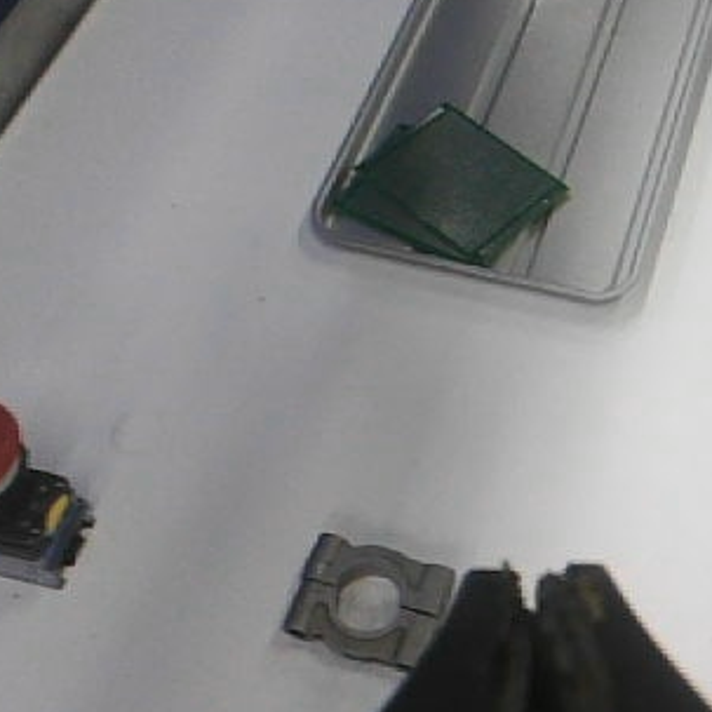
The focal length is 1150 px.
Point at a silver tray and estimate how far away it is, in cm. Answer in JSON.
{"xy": [562, 34], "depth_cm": 57.4}
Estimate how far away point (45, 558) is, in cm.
40.3
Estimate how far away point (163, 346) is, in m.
0.477
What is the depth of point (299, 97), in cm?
55.5
